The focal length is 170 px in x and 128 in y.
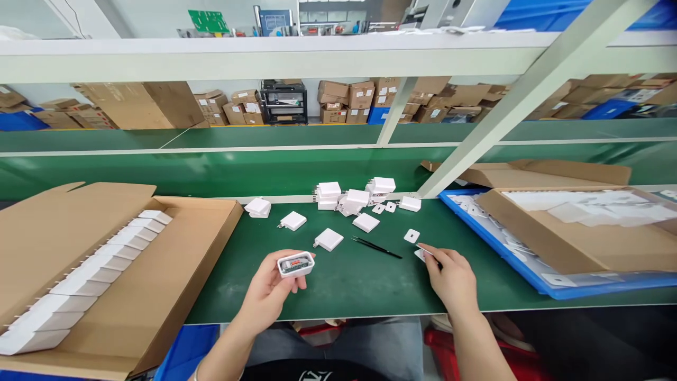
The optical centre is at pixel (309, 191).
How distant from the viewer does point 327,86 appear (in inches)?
95.89

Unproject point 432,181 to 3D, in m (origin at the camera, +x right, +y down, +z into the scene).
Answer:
(0.374, -0.041, 0.512)

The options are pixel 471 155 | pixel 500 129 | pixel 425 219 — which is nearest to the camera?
pixel 500 129

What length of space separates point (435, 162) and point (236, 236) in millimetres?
757

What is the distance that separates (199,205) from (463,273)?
0.644m

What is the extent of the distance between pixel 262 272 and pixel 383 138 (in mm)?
857

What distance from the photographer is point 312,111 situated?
3126 millimetres

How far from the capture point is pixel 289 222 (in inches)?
17.95

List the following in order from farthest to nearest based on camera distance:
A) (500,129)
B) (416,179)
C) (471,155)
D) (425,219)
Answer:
(416,179)
(425,219)
(471,155)
(500,129)

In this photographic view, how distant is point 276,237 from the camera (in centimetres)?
44.5

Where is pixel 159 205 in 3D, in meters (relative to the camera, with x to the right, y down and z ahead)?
(-0.443, 0.056, 0.496)

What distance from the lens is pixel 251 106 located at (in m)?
2.773

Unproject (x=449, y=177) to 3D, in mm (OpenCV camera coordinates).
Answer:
(381, -52, 455)

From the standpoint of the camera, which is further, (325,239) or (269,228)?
(269,228)

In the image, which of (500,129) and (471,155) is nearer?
(500,129)

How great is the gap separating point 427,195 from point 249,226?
1.867ft

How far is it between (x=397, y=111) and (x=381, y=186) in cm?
50.4

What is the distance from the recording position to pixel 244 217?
19.49 inches

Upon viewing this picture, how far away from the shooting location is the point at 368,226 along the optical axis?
0.446 metres

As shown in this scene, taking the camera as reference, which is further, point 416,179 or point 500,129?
point 416,179

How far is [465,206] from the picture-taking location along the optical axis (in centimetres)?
51.4

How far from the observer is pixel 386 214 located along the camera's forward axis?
0.504 m

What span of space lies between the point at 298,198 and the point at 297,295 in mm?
322
